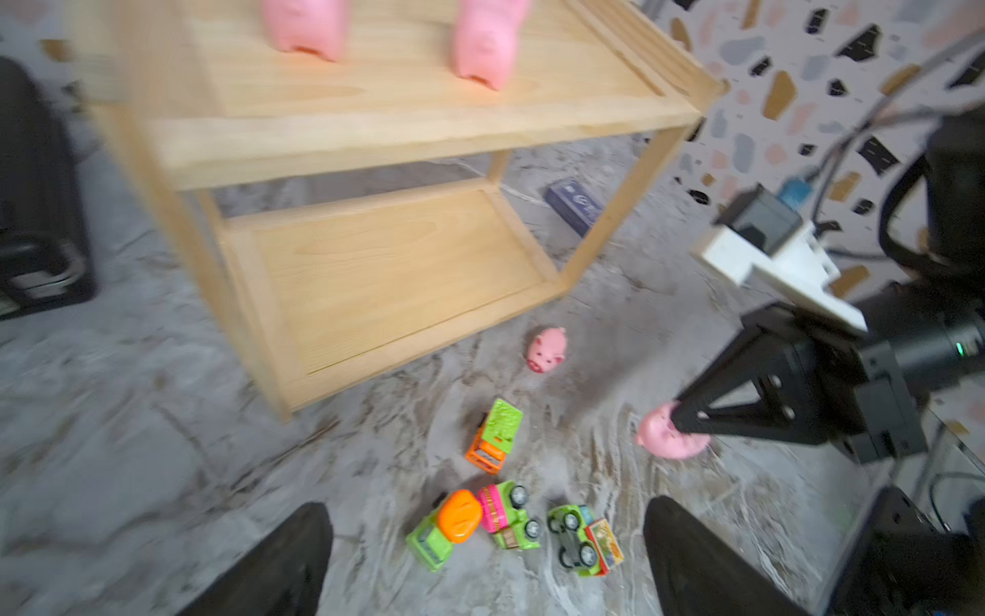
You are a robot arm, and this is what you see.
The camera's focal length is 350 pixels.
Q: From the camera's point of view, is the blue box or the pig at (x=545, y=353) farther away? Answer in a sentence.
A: Looking at the pig at (x=545, y=353) and the blue box, the one further back is the blue box.
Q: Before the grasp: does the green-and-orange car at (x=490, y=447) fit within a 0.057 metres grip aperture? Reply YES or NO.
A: YES
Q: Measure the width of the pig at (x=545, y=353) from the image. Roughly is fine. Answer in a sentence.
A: The pig at (x=545, y=353) measures 0.04 metres across.
